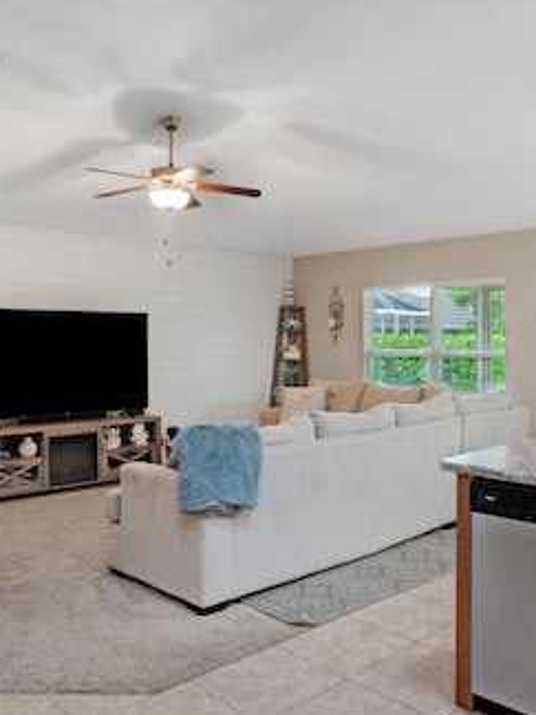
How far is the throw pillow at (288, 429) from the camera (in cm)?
387.7
